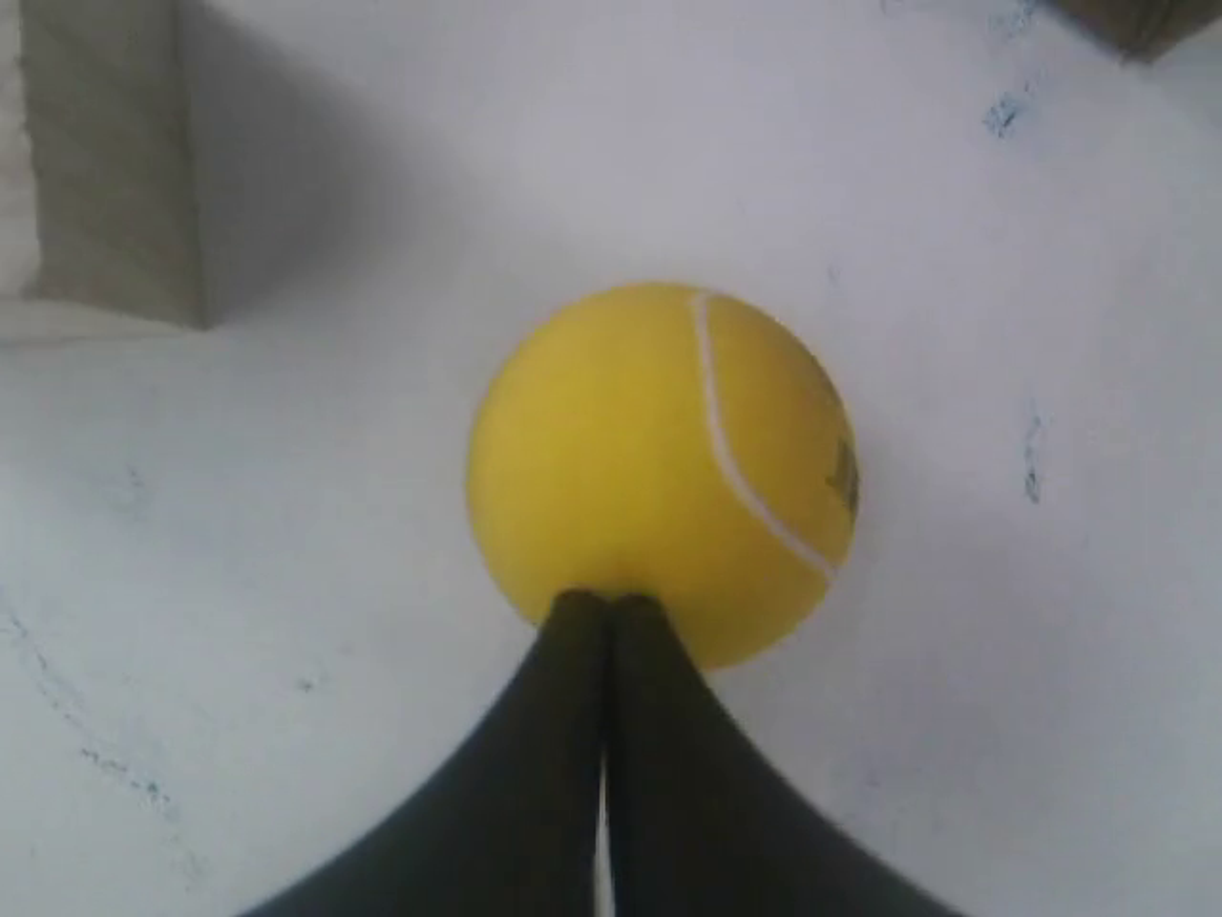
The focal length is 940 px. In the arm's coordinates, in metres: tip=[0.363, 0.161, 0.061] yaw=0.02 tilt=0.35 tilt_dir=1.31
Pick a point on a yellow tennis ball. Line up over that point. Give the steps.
Yellow tennis ball: at (663, 453)
Going straight down, the gripper lands at: (571, 586)
Offset right in the picture ≈ 0.009 m
Offset up in the picture ≈ 0.027 m
Picture right, in the arm's axes = (cos(yaw), sin(yaw)) = (cos(0.02), sin(0.02)) = (1.000, 0.020)
Picture up, in the arm's axes = (-sin(yaw), cos(yaw)) = (-0.020, 1.000)
Move = offset right × picture right + offset up × picture up = 0.009 × (1.000, 0.020) + 0.027 × (-0.020, 1.000) = (0.008, 0.027) m
New position = tip + move = (0.363, 0.161) + (0.008, 0.027) = (0.371, 0.188) m
Length of the move = √(0.008² + 0.027²) = 0.028 m
Lined up before moving (within 0.02 m)? 0.028 ≥ 0.02, so no
